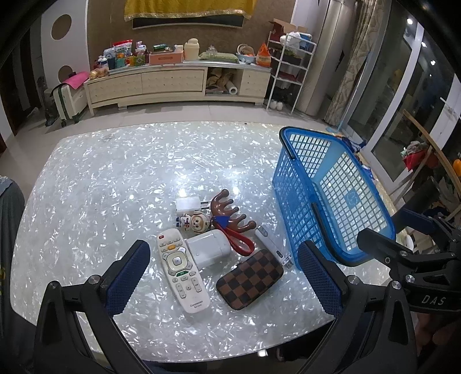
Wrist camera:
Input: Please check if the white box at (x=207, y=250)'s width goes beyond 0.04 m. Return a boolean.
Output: True
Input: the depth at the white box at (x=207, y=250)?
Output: 27.2 cm.
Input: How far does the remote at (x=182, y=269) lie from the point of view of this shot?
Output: 24.9 cm.
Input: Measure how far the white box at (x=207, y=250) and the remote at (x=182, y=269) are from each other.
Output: 5.2 cm.
